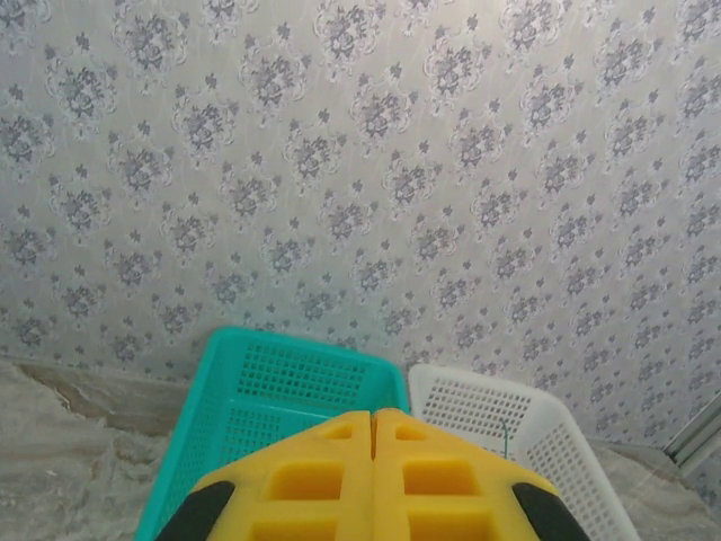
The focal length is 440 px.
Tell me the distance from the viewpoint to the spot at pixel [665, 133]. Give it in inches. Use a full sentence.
The camera depth at the spot at pixel [665, 133] is 20.4 inches.
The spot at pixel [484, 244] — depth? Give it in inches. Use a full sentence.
From the viewpoint of this photo, the spot at pixel [484, 244] is 22.5 inches away.
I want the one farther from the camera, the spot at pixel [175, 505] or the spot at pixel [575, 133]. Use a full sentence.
Of the spot at pixel [175, 505] and the spot at pixel [575, 133], the one with the larger depth is the spot at pixel [575, 133].
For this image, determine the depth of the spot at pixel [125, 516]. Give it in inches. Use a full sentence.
Relative to the camera, the spot at pixel [125, 516] sits at a depth of 17.9 inches.
